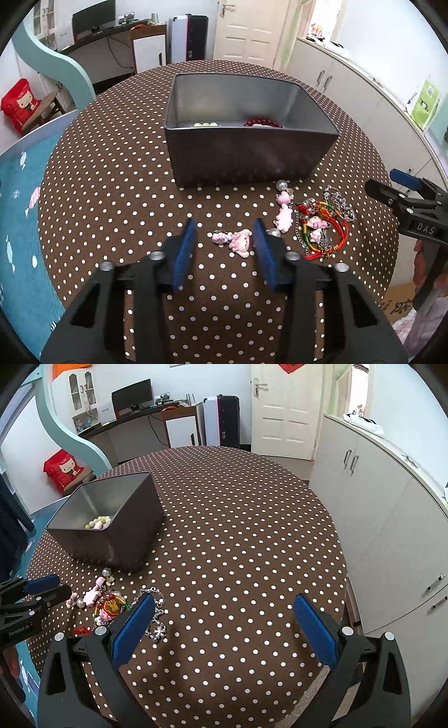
Need the camera-distance difference: the spot at pixel column 162, row 473 minus the spot at pixel column 177, row 600. In meters, please. Answer in JSON.
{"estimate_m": 0.157}
What's the camera's distance to the table at column 238, row 490? In meters, please. Answer in JSON.
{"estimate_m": 0.251}
Checking: how far is the spot at pixel column 147, row 584 from my camera right now? In meters, please. Answer in JSON.
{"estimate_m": 0.162}
What is the distance between the camera and the spot at pixel column 174, row 612? In meters, please. Answer in JSON.
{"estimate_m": 0.144}
Judging from the image, how far is the spot at pixel column 162, row 473 from the table at column 238, row 490? In meters, please. Answer in JSON.
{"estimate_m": 0.167}
Depth ordering question: the spot at pixel column 272, row 621 in front of the spot at pixel column 167, row 462 relative to the camera? Answer in JSON.
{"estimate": true}
0.1 metres: is the spot at pixel column 322, row 531 farther than that from the camera? Answer in JSON.
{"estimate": true}
